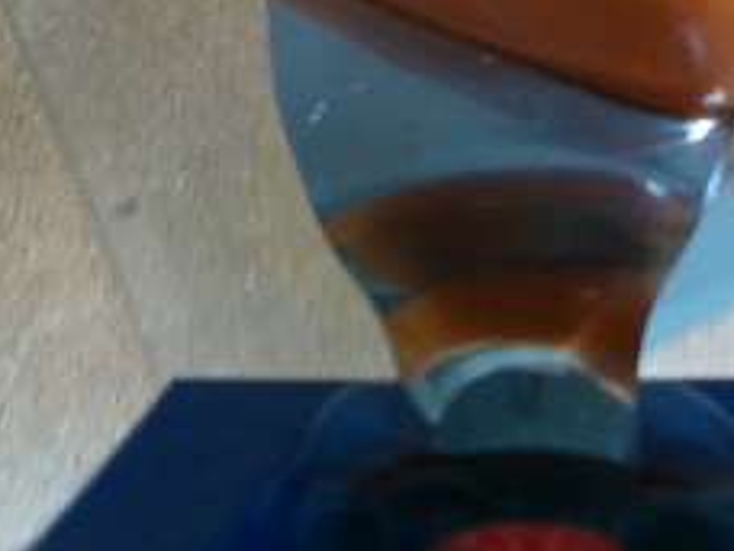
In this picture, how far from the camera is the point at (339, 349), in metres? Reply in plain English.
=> Looking through the camera, the point at (339, 349) is about 0.270 metres away.
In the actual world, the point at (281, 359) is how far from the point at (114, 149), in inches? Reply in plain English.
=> Straight-line distance, the point at (281, 359) to the point at (114, 149): 3.0 inches.
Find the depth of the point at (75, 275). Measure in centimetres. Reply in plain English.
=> The distance from the camera to the point at (75, 275) is 27.5 centimetres.
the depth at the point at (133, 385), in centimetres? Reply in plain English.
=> In camera coordinates, the point at (133, 385) has a depth of 27.0 centimetres.
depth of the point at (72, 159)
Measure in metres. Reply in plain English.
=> From the lens, the point at (72, 159) is about 0.281 metres away.
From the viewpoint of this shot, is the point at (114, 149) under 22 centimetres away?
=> no
